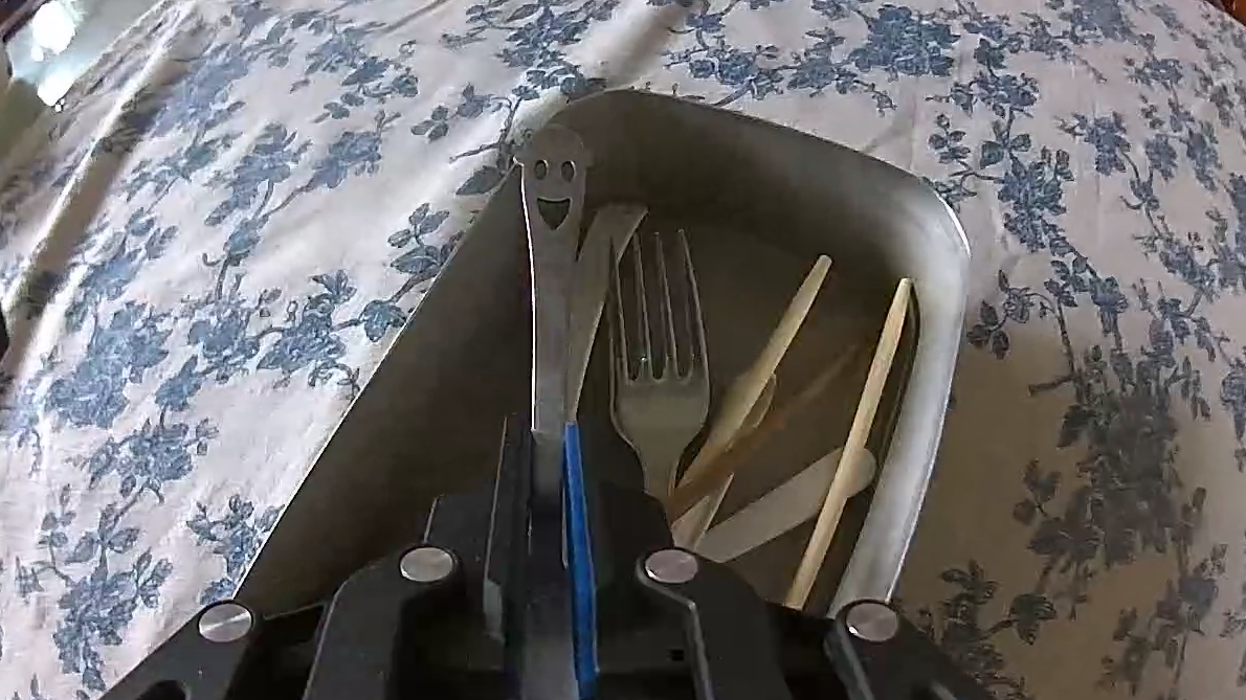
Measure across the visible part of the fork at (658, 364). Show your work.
Physical span ≈ 2.5 cm
Endpoints: (613, 365), (706, 364)
Span in the image = sqrt((706 - 613)^2 + (365 - 364)^2) = 93 px
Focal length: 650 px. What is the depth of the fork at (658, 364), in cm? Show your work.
Depth = focal length * physical span / span in the image = 650 * 2.5 / 93 = 17.5 cm
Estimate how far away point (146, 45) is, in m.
0.363
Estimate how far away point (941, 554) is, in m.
0.146
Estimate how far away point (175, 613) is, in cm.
16.4
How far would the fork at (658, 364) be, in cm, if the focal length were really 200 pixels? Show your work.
Depth = focal length * physical span / span in the image = 200 * 2.5 / 93 = 5.4 cm
